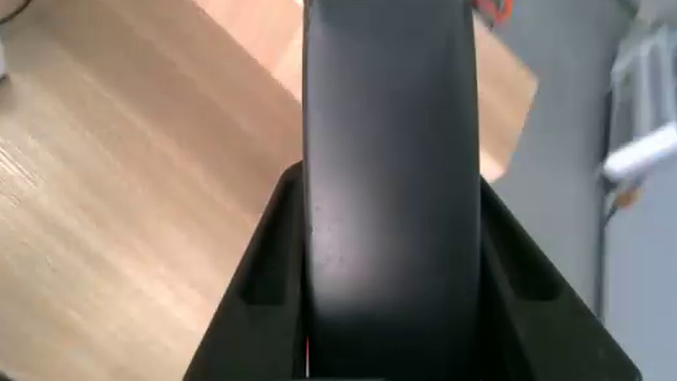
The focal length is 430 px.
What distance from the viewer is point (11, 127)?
0.420 m

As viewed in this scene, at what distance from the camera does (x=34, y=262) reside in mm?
385

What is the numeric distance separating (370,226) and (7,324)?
1.351 feet

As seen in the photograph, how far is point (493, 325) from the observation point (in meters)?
0.086

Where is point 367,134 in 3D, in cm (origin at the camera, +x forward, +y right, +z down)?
(8.4, 0.6, -1.1)

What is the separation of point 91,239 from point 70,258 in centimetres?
2.5

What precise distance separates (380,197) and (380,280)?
1.7 centimetres

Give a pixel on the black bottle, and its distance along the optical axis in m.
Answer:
(389, 160), 0.084 m

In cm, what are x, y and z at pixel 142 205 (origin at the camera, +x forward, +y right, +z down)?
(45.7, -21.1, 1.6)

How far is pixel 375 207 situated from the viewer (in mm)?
84

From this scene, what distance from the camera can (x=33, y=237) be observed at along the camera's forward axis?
39.1cm

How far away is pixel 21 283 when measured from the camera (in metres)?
0.374

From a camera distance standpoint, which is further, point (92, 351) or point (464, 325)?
point (92, 351)

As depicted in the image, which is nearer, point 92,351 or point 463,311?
point 463,311

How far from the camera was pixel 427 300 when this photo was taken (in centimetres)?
8.5

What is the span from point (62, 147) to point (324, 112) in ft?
1.482

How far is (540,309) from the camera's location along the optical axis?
0.079 meters
